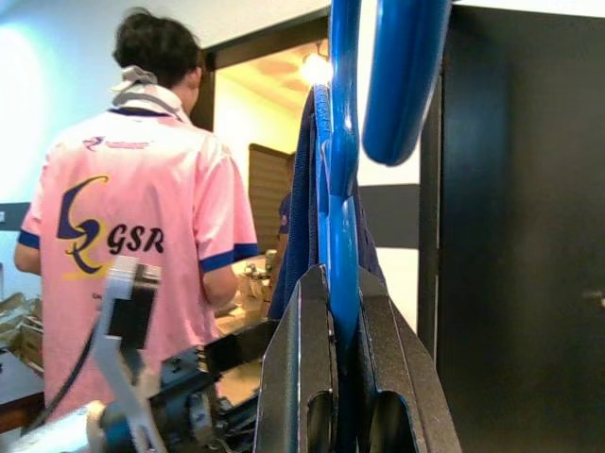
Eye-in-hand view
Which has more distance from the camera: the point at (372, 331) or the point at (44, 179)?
The farther one is the point at (44, 179).
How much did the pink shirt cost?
I can't tell the shirt's price from this photo.
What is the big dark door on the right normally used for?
Closing off a room or doorway
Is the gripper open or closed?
Closed, or nearly so
